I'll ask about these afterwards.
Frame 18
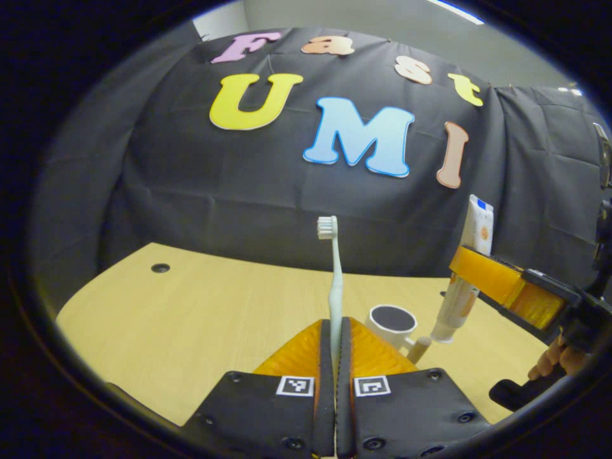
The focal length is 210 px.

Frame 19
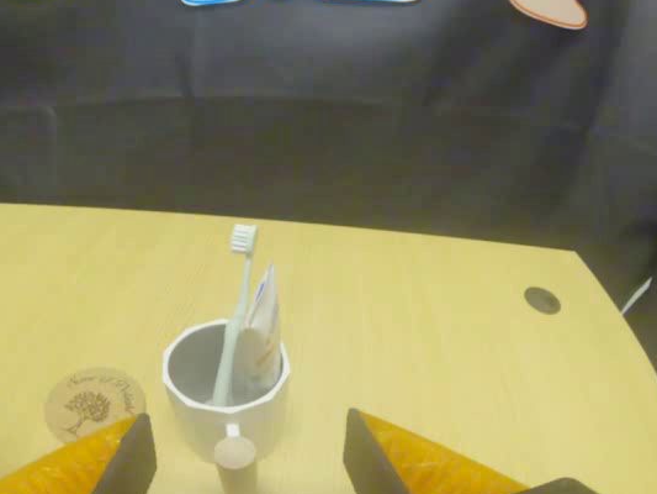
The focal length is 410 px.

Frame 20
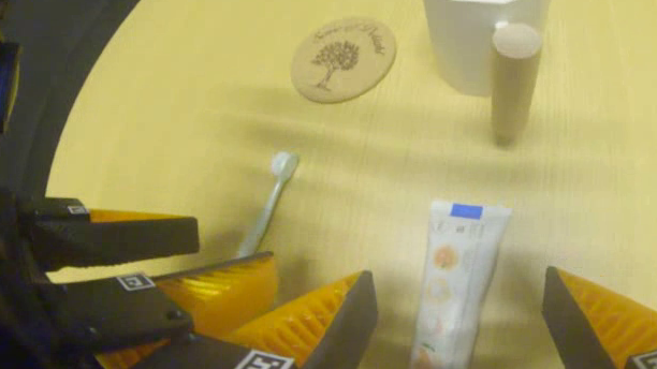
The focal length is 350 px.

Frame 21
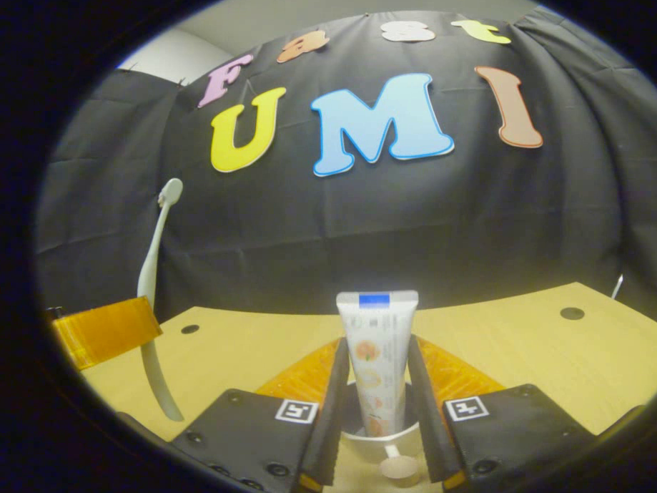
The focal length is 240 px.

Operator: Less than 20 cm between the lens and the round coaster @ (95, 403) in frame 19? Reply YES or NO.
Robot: NO.
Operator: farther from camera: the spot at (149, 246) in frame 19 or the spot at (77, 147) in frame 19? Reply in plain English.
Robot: Comparing the spot at (77, 147) in frame 19 and the spot at (149, 246) in frame 19, the more distant object is the spot at (77, 147) in frame 19.
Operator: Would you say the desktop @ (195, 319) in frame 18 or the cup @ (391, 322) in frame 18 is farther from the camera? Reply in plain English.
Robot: As for the desktop @ (195, 319) in frame 18 and the cup @ (391, 322) in frame 18, the farther away is the desktop.
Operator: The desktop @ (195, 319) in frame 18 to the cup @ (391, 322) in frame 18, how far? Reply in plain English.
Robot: distance from the desktop @ (195, 319) in frame 18 to the cup @ (391, 322) in frame 18 is roughly 39.7 cm
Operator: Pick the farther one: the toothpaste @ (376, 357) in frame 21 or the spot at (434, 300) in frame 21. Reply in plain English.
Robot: Measured from the camera, the farther of the toothpaste @ (376, 357) in frame 21 and the spot at (434, 300) in frame 21 is the spot at (434, 300) in frame 21.
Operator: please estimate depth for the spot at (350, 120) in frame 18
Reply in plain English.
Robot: The depth of the spot at (350, 120) in frame 18 is 66.6 cm.
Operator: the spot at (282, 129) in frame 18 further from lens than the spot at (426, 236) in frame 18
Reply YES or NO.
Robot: NO.
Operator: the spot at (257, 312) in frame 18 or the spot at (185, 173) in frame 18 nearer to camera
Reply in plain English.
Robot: In the depth comparison of the spot at (257, 312) in frame 18 and the spot at (185, 173) in frame 18, the closer one is the spot at (257, 312) in frame 18.
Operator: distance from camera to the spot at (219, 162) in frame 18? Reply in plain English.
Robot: From the lens, the spot at (219, 162) in frame 18 is about 66.3 cm away.
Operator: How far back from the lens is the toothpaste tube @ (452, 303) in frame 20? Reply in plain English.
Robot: The range from the camera to the toothpaste tube @ (452, 303) in frame 20 is 14.2 cm.
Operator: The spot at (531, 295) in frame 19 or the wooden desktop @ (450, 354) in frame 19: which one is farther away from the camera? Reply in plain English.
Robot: Looking at the spot at (531, 295) in frame 19 and the wooden desktop @ (450, 354) in frame 19, the one further back is the spot at (531, 295) in frame 19.
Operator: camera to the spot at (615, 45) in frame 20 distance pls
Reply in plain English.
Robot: The range from the camera to the spot at (615, 45) in frame 20 is 14.6 cm.
